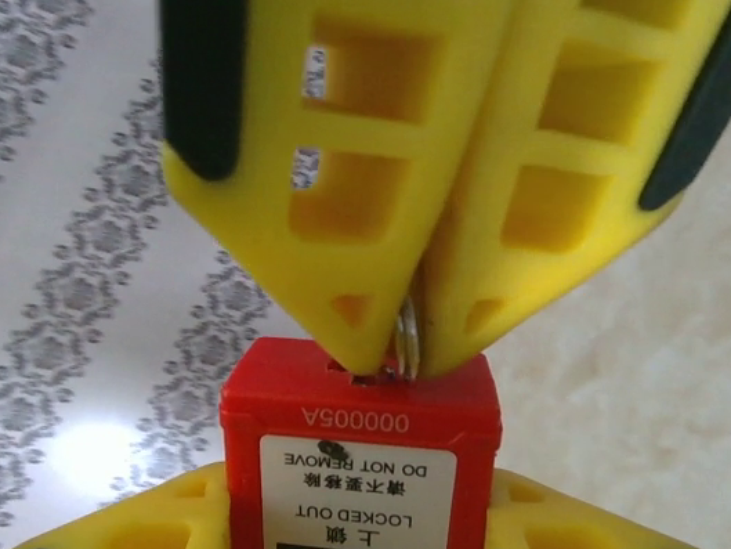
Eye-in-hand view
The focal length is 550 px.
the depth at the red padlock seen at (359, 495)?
That's 7.3 centimetres.
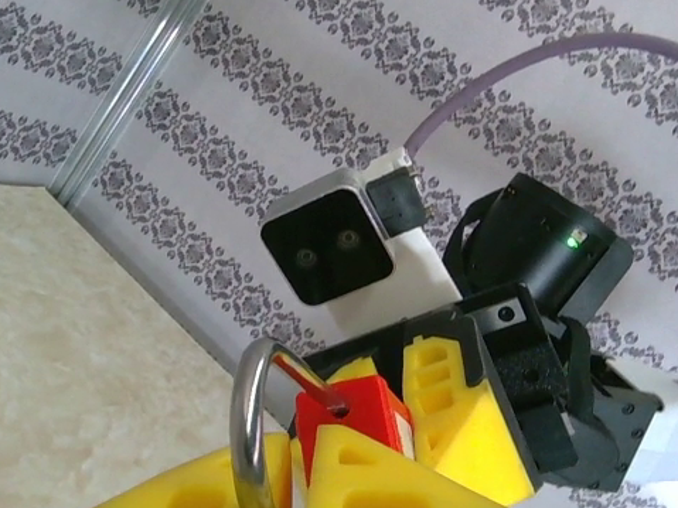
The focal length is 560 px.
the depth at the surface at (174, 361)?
That's 68.2 centimetres.
